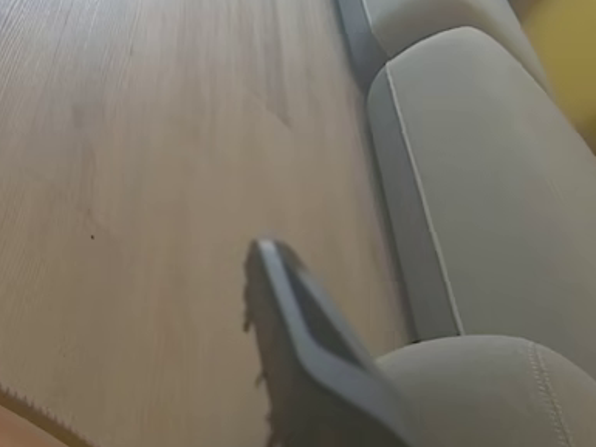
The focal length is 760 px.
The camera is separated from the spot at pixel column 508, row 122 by 1.58 m.
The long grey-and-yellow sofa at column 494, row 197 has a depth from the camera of 1.46 m.
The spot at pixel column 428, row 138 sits 1.67 m from the camera.
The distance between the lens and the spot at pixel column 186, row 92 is 1.23 m.
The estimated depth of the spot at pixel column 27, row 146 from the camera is 0.83 m.
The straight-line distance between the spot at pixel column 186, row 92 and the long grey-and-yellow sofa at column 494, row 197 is 0.59 m.
